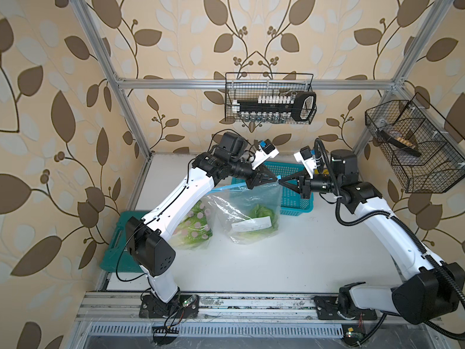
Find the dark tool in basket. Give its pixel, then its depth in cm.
(410, 150), 76.1 cm
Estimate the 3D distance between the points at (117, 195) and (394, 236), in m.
1.03
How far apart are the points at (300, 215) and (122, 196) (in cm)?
83.4
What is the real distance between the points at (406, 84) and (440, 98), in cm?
18.8
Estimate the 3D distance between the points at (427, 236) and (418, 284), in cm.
54.2
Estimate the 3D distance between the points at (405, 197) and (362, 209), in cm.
54.3
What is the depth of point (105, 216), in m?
0.90
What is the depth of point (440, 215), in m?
0.74
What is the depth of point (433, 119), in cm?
75.8
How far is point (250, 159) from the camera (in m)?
0.69
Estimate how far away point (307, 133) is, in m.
1.16
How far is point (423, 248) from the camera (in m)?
0.44
